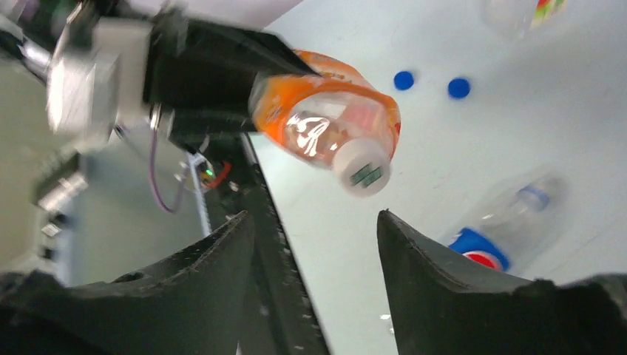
- If the lens is focused on the orange label near (274, 106), should I tell the photographer to turn the focus farther or nearer to sharpen the Pepsi bottle near (510, 222)?
Options: nearer | farther
- farther
- Splitting the photo down the middle, which half would be wrong to throw away if the Pepsi bottle near (510, 222) is needed, right or left?
Options: right | left
- right
- In a nearest-first ordering of the Pepsi bottle near (510, 222) and the white bottle cap near (361, 168) by distance from the camera, would placing the white bottle cap near (361, 168) second be correct or wrong?
Options: correct | wrong
- wrong
- For 'the gripper does not have the Pepsi bottle near (510, 222) on its ___ side' to be inaccurate in the camera view, which word goes in the blank, left or right?
Options: left | right
- right
